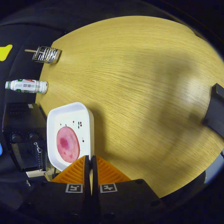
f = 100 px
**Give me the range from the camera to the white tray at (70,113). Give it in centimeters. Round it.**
Somewhere near 20 centimeters.

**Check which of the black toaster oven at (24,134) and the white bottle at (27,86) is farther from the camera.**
The white bottle, by depth.

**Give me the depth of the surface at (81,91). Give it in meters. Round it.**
Roughly 0.24 meters.

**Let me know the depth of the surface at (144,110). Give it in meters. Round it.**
It's roughly 0.16 meters from the lens.

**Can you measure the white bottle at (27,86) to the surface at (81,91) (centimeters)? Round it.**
Close to 27 centimeters.

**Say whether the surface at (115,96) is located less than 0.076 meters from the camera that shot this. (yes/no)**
no

